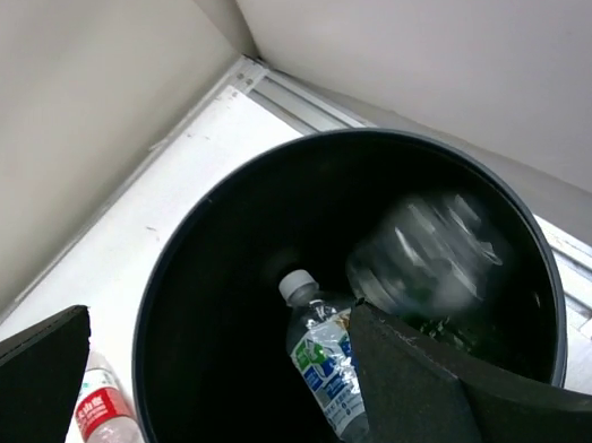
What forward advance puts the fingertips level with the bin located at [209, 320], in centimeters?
9 cm

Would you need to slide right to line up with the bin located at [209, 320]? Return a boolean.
False

